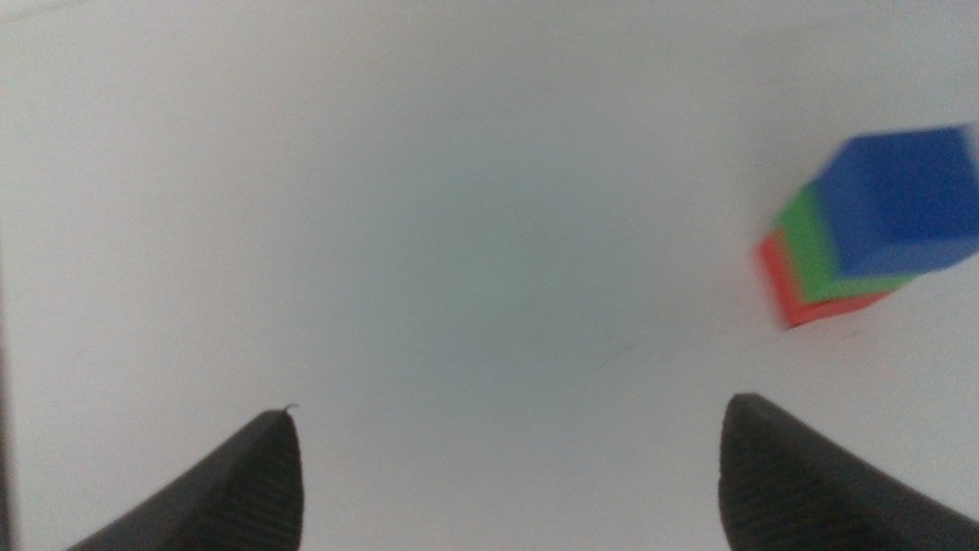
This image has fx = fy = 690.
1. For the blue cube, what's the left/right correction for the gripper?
right by 0.160 metres
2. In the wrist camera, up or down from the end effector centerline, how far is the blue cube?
up by 0.003 metres
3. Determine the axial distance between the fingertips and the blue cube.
roughly 0.172 metres
